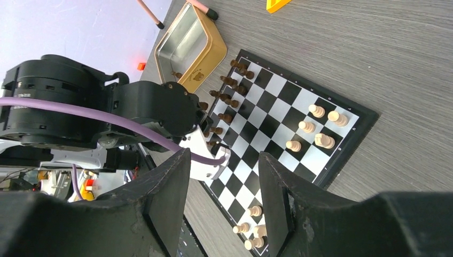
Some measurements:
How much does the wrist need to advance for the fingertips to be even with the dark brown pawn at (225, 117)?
~224 millimeters.
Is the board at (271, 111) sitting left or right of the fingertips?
Right.
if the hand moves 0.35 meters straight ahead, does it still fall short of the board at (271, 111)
No.
